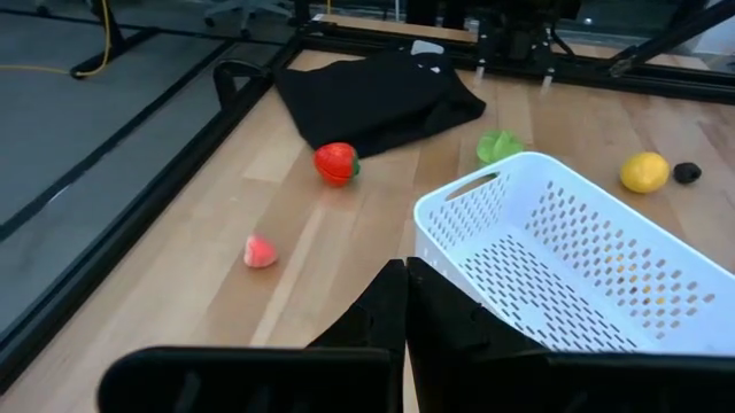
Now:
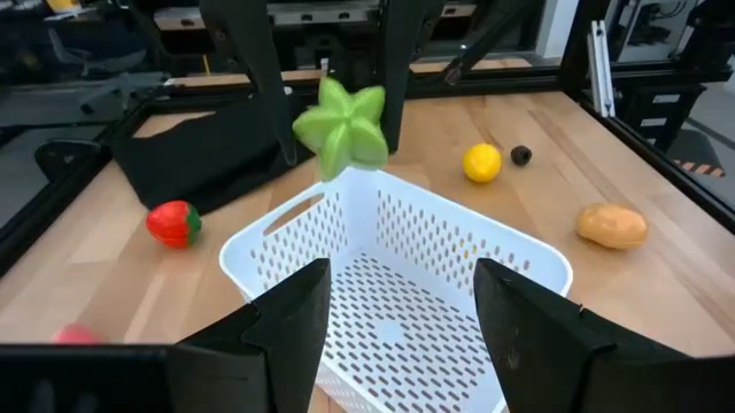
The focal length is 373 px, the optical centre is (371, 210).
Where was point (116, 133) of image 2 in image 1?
[277, 62]
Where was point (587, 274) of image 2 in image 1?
out of view
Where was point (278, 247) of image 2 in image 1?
[449, 213]
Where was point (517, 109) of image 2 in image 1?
[685, 118]
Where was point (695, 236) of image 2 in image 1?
out of view
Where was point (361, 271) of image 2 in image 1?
[507, 252]
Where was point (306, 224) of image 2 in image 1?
[476, 197]
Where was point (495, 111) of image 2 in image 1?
[659, 116]
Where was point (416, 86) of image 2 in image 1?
[573, 70]
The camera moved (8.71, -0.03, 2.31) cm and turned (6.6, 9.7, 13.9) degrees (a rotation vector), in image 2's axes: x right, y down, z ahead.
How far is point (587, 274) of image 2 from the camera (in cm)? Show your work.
In image 1: out of view, so can't triangulate
Depth by eye ≈ 32.9 cm
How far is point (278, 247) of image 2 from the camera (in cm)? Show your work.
In image 1: (449, 213)
Lens distortion: small
Corrected for the turn = (449, 213) rotated by (-6.6, -9.7, -13.9) degrees = (389, 244)
Shift in x = 389 − 278 = 111 px
Pixels from centre = 389 − 371 = 18 px
Depth = (focal length × move right − pixels from centre × move ahead) / shift = (373 × 8.71 − 18 × 2.31) / 111 = (3248.83 − 41.58) / 111 = 3207.25 / 111 = 28.9 cm
